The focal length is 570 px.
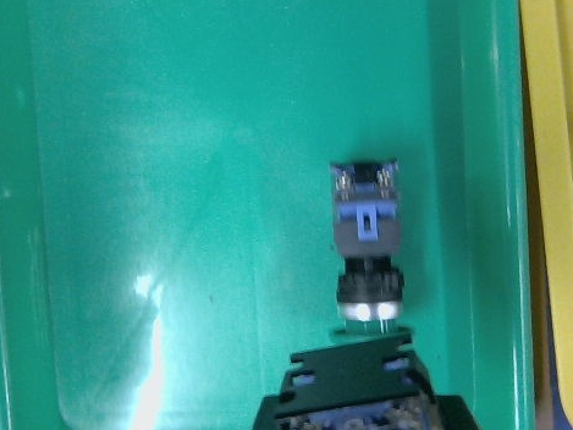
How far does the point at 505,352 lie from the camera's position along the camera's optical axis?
25.2 cm

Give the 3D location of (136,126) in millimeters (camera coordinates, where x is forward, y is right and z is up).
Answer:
(284, -73, 43)

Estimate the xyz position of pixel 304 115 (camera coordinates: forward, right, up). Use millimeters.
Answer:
(275, 9, 48)

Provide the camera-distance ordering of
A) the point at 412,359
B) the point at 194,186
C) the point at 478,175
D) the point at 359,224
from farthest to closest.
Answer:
1. the point at 194,186
2. the point at 478,175
3. the point at 359,224
4. the point at 412,359

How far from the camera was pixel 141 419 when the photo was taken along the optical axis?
0.952 ft

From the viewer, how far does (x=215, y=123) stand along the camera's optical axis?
0.28 meters

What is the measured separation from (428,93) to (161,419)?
20.8cm

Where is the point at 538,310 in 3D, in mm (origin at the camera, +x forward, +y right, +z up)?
(264, 120, -46)

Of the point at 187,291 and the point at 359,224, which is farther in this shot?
the point at 187,291

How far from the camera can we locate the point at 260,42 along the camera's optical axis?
276 mm

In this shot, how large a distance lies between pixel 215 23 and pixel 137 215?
0.331 ft

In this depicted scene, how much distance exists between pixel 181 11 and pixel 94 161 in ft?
0.28

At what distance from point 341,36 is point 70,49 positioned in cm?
13.2

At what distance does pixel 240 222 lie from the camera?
0.28 meters

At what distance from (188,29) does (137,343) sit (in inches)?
6.17

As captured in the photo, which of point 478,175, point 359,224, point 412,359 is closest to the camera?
point 412,359

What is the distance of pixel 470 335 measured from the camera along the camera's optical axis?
27.0cm

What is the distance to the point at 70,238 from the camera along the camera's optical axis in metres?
0.29

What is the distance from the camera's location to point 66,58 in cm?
28.5

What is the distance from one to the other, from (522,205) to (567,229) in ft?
0.07

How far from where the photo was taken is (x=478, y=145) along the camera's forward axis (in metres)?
0.26

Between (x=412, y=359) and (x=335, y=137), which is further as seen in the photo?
(x=335, y=137)

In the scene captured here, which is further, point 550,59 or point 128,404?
point 128,404
